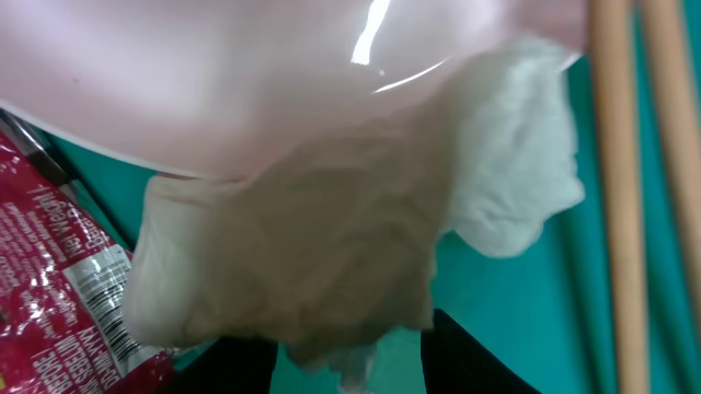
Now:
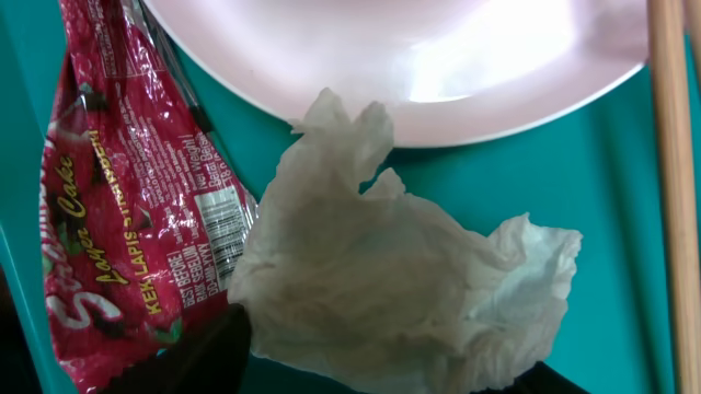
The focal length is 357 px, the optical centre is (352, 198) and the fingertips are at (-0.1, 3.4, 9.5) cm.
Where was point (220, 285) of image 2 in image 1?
[121, 369]
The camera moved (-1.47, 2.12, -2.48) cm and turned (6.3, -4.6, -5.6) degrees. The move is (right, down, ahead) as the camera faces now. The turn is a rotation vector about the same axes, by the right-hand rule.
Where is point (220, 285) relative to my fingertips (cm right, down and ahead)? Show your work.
Same point in image 1: (121, 369)
Lens distortion: small
Corrected for the turn = (121, 369) rotated by (-6.3, 4.6, 5.6) degrees = (131, 387)
Parallax in y = 387 - 285 = 102 px
Pixels from centre = 387 - 198 = 189 px
Depth = (focal length * move down - pixels from centre * move ahead) / parallax = (357 * 2.12 - 189 * (-2.48)) / 102 = (756.84 - (-468.72)) / 102 = 1225.56 / 102 = 12.0 cm
Right of the camera = (x - centre x) * depth / focal length = (220 - 352) * 12.0 / 357 = -4.4 cm
Down from the camera = (y - centre y) * depth / focal length = (285 - 198) * 12.0 / 357 = 2.9 cm
From the fingertips = (right, down, depth) - fingertips = (-4.4, 2.9, 12.0) - (-0.1, 3.4, 9.5) = (-4.3, -0.5, 2.5) cm
Would the fingertips close on that exact spot? no
